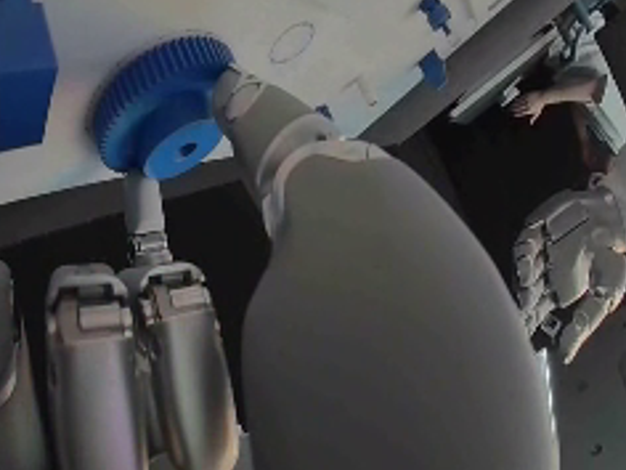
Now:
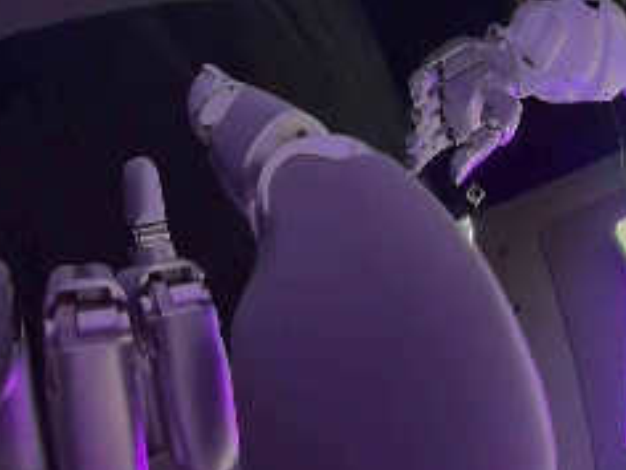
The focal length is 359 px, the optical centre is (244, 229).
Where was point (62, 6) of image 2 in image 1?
hidden
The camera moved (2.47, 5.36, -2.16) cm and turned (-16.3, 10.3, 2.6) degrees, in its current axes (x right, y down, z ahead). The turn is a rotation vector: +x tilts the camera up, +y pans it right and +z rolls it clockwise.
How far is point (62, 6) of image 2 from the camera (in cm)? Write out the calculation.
Same point in image 1: hidden, so can't triangulate
Depth ≈ 21.9 cm
